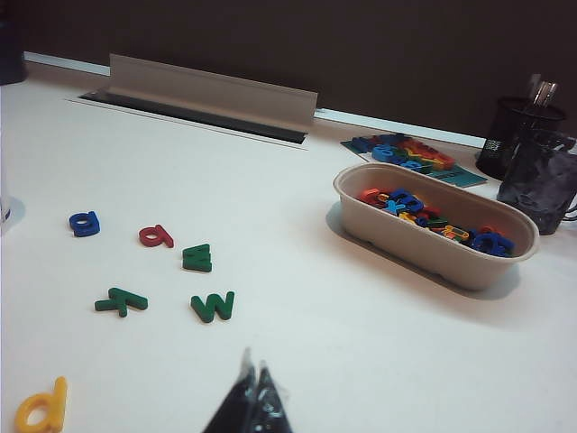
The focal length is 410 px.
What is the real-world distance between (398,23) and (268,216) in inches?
15.18

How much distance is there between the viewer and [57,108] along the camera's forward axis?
60.7cm

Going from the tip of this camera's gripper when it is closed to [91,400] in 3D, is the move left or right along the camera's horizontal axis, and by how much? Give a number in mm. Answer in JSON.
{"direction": "left", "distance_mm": 107}

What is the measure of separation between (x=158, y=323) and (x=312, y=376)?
113mm

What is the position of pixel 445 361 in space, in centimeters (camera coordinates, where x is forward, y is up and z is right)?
(29.1, -10.3, 10.7)

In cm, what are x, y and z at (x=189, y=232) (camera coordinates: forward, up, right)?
(38.5, -1.6, -9.8)

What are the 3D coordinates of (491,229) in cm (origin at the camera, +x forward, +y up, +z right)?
(40.7, -1.4, 19.6)

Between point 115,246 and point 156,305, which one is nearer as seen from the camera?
point 156,305

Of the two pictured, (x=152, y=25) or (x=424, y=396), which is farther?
(x=152, y=25)

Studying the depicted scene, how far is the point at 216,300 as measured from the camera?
30.6 centimetres

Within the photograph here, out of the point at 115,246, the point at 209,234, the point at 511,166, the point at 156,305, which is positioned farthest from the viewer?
the point at 511,166

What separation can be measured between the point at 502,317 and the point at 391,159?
290 mm

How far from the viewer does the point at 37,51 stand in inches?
30.46

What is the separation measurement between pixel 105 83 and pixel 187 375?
0.648 meters

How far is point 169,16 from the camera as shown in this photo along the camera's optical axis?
2.237 ft

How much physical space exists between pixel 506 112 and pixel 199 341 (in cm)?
50.6

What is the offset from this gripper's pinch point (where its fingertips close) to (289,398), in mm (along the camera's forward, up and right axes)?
(156, -75, 7)

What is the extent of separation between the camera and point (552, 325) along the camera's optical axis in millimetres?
338

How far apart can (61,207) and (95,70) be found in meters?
0.478

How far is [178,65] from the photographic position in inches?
28.43

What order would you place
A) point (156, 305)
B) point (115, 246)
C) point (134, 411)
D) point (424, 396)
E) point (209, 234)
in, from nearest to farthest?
point (134, 411), point (424, 396), point (156, 305), point (115, 246), point (209, 234)

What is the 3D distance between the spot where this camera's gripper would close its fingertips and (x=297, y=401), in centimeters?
17.3

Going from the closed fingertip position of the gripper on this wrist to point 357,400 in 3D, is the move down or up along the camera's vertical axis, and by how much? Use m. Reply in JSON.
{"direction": "down", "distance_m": 0.078}

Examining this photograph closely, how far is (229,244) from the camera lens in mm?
377

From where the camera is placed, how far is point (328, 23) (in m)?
0.632

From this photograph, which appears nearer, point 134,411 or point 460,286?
point 134,411

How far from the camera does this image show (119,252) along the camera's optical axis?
34.8cm
